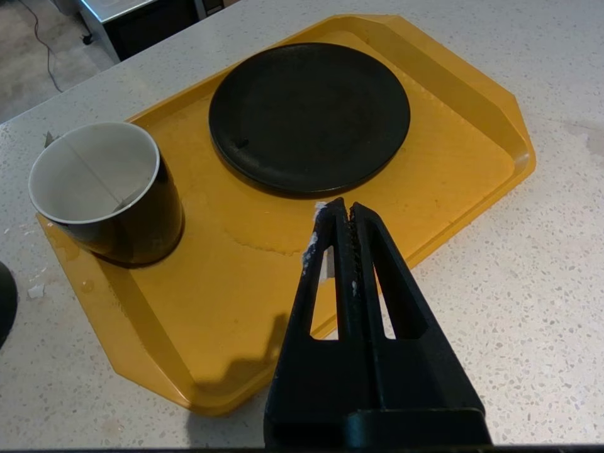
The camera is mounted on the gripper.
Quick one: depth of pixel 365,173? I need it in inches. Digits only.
15.4
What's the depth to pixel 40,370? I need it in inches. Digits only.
12.7
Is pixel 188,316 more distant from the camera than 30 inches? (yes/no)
no
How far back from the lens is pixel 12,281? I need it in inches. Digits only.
14.1
